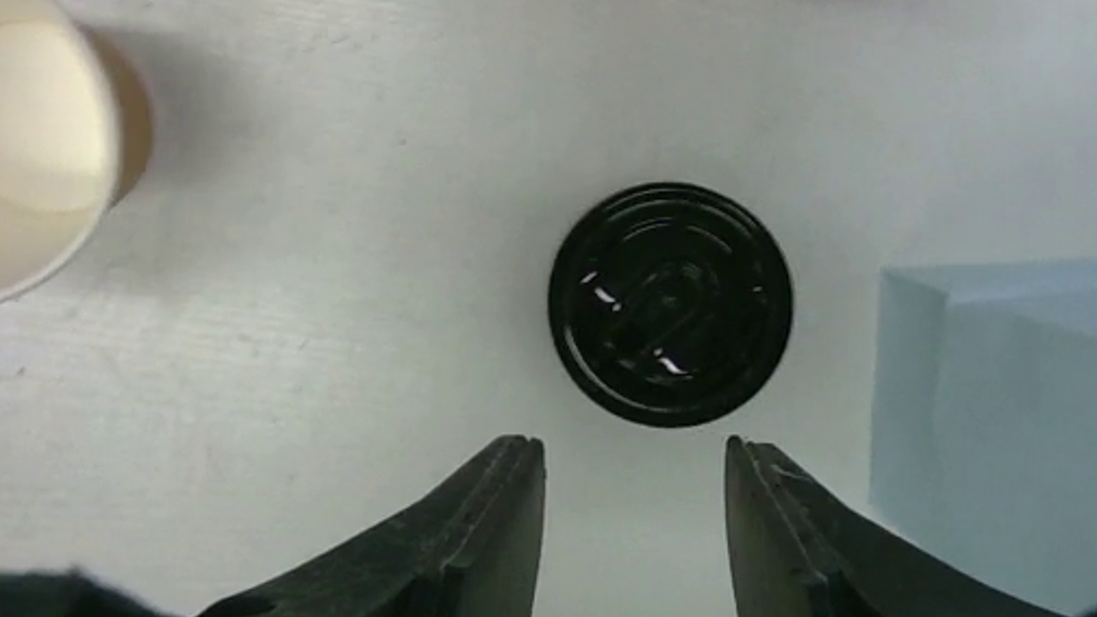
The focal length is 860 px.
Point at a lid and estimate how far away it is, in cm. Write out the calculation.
Position in the image: (672, 305)
Edges: (671, 183), (671, 426)
Size in the image = 426 - 183 = 243 px
Real size ~ 9.0 cm
Depth = focal length * real size / size in the image = 860 * 9.0 / 243 = 31.9 cm
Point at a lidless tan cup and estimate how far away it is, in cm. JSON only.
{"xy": [35, 142], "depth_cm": 27.9}
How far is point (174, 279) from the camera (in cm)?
29.9
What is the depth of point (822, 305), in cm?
36.9
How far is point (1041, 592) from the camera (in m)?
0.281
